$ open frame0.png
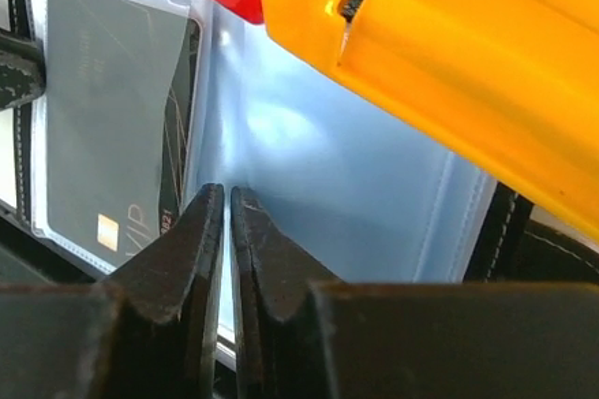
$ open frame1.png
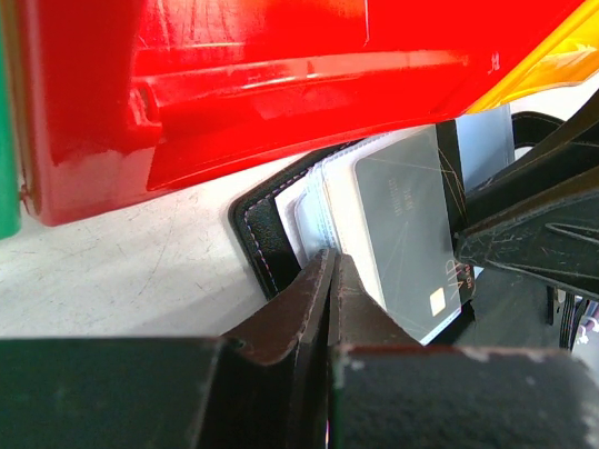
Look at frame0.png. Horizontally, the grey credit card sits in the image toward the left.
